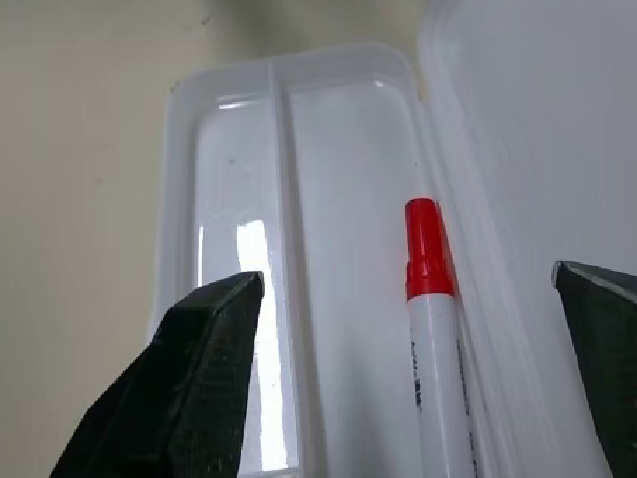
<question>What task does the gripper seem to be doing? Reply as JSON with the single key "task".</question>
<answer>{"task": "picking up or placing a marker in a tray"}</answer>
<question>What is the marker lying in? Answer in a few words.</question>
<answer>A white plastic tray</answer>
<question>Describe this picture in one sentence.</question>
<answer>Two black gripper fingers are held open over a divided white plastic tray that holds a white marker with a red cap.</answer>
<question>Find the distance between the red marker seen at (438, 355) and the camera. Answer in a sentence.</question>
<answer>It's roughly 149 millimetres from the lens.</answer>
